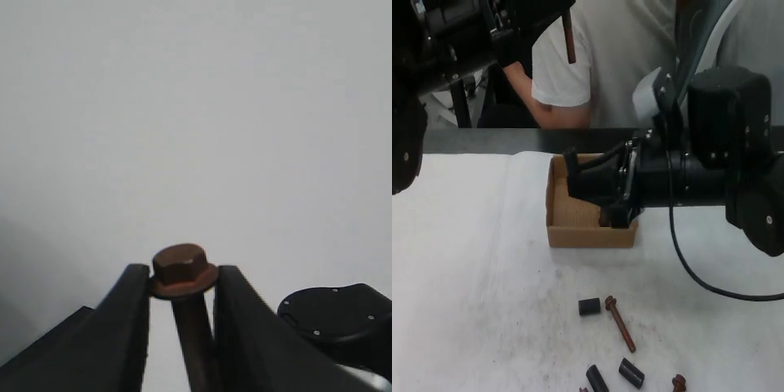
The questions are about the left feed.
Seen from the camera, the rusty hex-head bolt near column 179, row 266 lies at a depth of 107 mm.
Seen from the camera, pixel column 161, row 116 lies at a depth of 654 mm.
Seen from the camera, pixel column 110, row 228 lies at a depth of 728 mm.
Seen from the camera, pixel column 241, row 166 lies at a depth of 639 mm.
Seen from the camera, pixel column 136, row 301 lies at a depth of 94 mm.
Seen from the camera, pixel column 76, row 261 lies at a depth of 762 mm.
